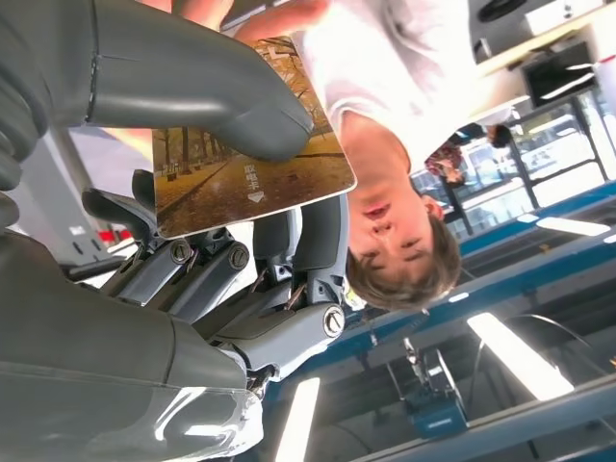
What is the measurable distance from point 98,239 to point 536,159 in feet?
17.904

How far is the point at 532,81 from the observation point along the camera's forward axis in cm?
273.4

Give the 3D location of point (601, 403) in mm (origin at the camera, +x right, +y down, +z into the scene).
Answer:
(1478, 873, 2077)

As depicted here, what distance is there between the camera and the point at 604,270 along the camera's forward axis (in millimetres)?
3860

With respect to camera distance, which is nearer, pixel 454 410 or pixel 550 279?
pixel 454 410

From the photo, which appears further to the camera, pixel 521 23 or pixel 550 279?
pixel 550 279

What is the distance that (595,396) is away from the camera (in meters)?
2.078

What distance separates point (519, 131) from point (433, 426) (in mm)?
4497

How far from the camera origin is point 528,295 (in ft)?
13.113

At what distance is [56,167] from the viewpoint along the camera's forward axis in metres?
1.439

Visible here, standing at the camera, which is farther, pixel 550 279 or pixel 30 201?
pixel 550 279

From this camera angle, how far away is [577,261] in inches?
155.25

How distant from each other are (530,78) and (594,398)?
1.963 m

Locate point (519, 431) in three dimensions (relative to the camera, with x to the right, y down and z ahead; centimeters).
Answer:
(110.2, 104.8, 214.4)

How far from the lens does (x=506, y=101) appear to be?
2.794 m

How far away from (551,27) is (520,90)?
57.7cm

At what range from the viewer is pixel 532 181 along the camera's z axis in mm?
5418

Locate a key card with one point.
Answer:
(247, 164)
